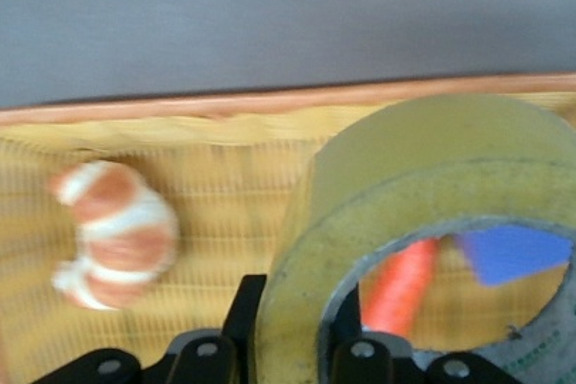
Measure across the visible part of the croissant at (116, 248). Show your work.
True span ~ 9.3 cm
Endpoints: (114, 309), (119, 164)
Apparent span = sqrt((119 - 114)**2 + (309 - 164)**2) = 145 px
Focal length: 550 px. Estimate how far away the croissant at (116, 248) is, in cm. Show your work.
Depth = focal length * true span / apparent span = 550 * 9.3 / 145 = 35.3 cm
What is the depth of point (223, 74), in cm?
36.8
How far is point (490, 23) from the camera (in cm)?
36.3
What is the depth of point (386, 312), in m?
0.355
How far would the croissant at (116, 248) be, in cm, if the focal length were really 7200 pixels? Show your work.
Depth = focal length * true span / apparent span = 7200 * 9.3 / 145 = 461.8 cm
